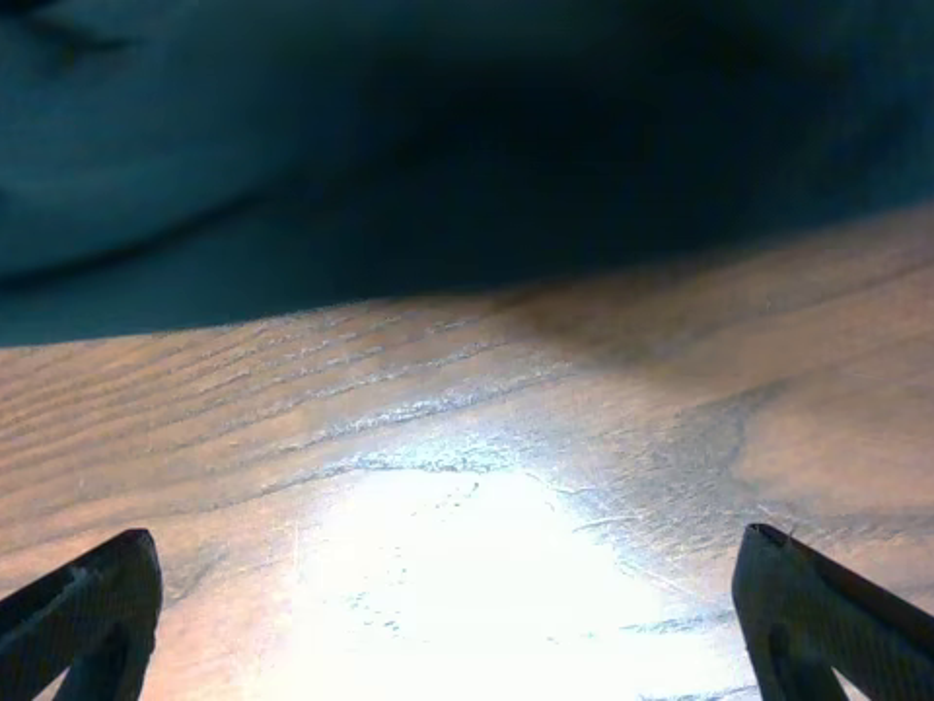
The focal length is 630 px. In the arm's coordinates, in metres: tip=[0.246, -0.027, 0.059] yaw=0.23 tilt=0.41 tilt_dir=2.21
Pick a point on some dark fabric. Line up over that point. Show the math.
Dark fabric: pixel (125, 166)
Where the gripper would land: (488, 465)
Gap right in the picture ~ -0.104 m
Gap up in the picture ~ 0.080 m
Picture right, in the arm's axes = (cos(yaw), sin(yaw)) = (cos(0.23), sin(0.23)) = (0.974, 0.228)
Picture up, in the arm's axes = (-sin(yaw), cos(yaw)) = (-0.228, 0.974)
Move = gap right * picture right + gap up * picture up = -0.104 * (0.974, 0.228) + 0.080 * (-0.228, 0.974) = (-0.120, 0.054) m
Goal = tip + move = (0.246, -0.027) + (-0.120, 0.054) = (0.126, 0.027) m
Distance to move = sqrt((-0.120)**2 + 0.054**2) = 0.132 m
Lined up before the move (within 0.02 m)? 0.132 >= 0.02, so no
